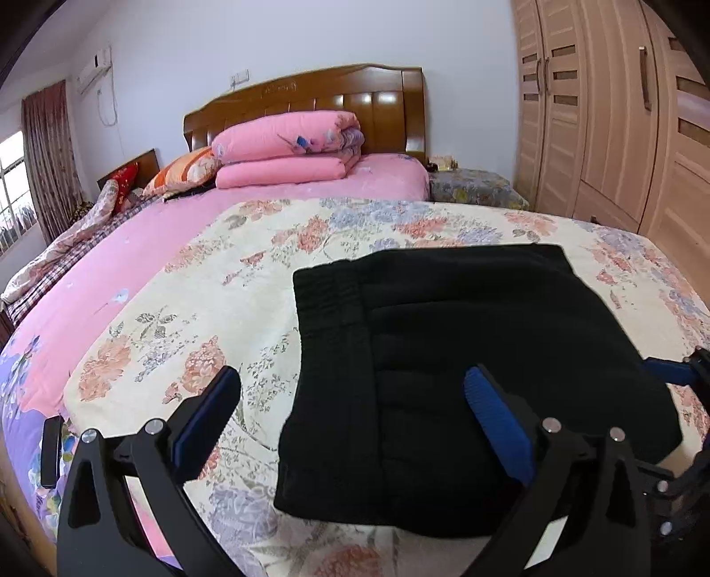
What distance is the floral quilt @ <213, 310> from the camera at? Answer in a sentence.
From the viewpoint of this photo, the floral quilt @ <213, 310> is 0.305 meters away.

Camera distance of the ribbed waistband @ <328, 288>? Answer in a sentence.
The ribbed waistband @ <328, 288> has a depth from the camera of 0.194 meters.

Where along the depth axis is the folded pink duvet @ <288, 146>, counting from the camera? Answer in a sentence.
Along the camera's viewing axis, the folded pink duvet @ <288, 146> is 1.021 meters out.

